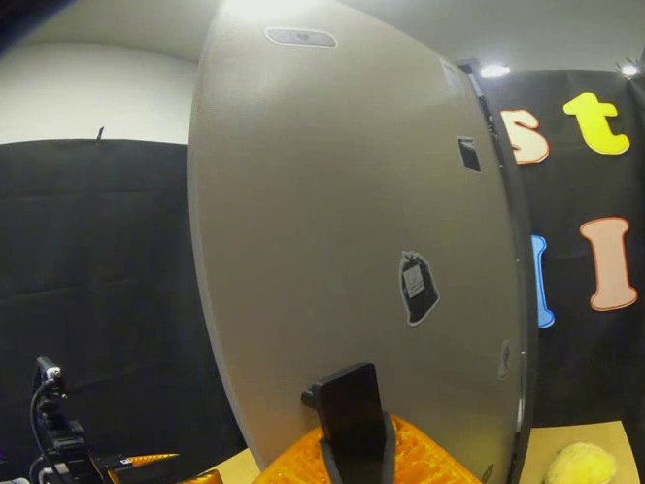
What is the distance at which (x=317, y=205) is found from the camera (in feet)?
0.463

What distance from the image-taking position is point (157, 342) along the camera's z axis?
76.6cm

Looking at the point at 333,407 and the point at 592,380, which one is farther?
the point at 592,380

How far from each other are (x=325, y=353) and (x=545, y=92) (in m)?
1.124

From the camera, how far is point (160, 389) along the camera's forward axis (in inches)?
28.49

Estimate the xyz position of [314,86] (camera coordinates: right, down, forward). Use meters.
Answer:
(-0.008, -0.098, 0.154)

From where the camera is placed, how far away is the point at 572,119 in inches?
26.41

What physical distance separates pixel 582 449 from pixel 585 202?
74.5 centimetres

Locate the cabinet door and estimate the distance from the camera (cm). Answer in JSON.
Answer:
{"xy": [343, 245], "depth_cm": 14.5}

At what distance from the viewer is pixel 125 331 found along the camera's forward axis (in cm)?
72.0

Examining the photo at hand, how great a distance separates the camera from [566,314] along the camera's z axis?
2.145 ft

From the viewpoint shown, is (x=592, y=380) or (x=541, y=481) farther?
(x=592, y=380)

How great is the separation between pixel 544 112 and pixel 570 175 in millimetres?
258

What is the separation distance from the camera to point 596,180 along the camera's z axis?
0.630 m

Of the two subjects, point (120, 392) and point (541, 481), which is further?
point (120, 392)

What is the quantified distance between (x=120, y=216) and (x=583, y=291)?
1358mm

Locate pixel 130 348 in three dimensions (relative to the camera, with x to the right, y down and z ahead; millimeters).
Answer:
(-559, 306, 713)

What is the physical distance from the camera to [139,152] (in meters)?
0.859
